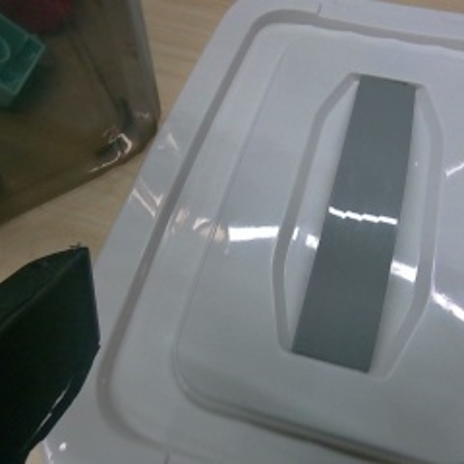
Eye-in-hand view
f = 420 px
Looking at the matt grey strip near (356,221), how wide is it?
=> 2.5 cm
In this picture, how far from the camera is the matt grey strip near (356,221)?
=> 14.8 cm
